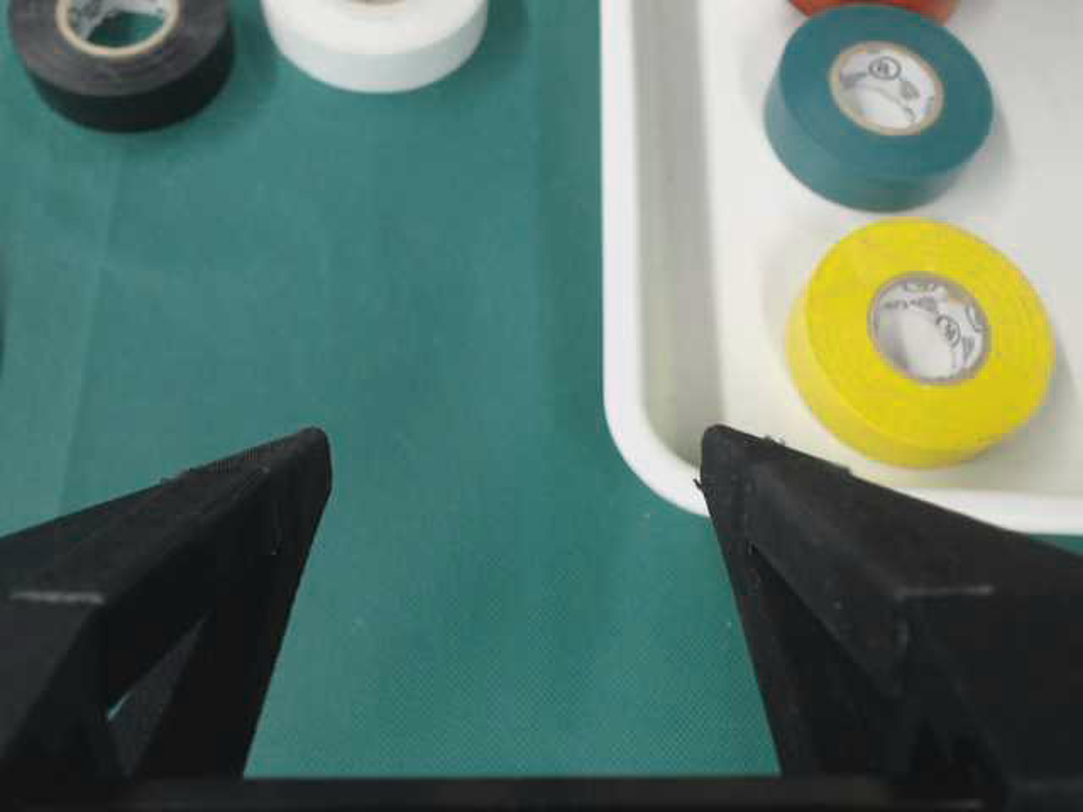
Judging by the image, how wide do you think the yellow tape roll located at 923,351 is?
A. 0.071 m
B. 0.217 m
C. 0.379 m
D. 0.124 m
A
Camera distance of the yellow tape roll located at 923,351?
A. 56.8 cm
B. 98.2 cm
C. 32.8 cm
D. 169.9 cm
C
